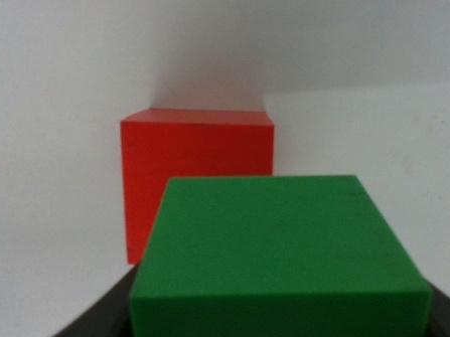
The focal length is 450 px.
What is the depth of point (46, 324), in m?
0.212
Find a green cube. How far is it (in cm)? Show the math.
Position in the image: (280, 280)
Opposite edges: (139, 269), (416, 269)
Size in the image = 416 - 139 = 277 px
True size ~ 5.5 cm
Distance = focal length * true size / size in the image = 450 * 5.5 / 277 = 8.9 cm
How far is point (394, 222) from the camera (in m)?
0.203
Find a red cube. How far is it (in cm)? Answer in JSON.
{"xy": [181, 142], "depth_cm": 14.9}
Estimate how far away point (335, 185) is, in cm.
12.3
